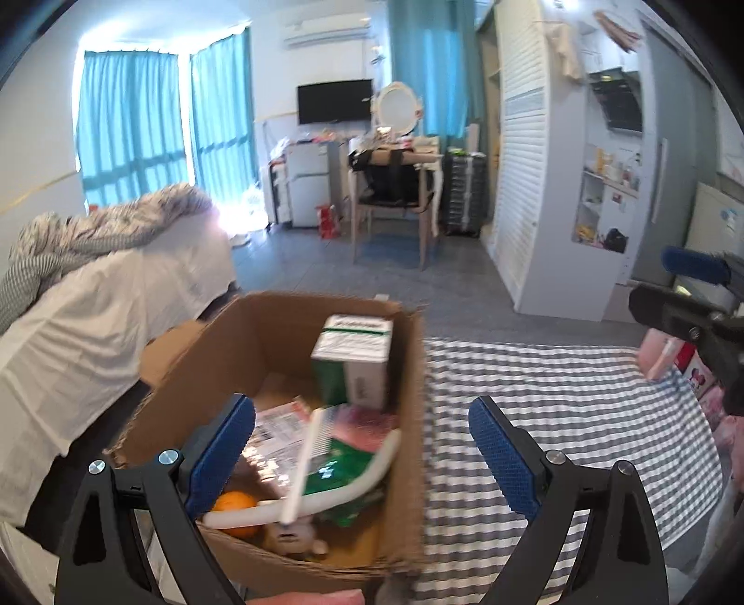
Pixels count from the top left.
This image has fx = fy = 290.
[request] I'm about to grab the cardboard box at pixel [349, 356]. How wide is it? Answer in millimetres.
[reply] 79mm
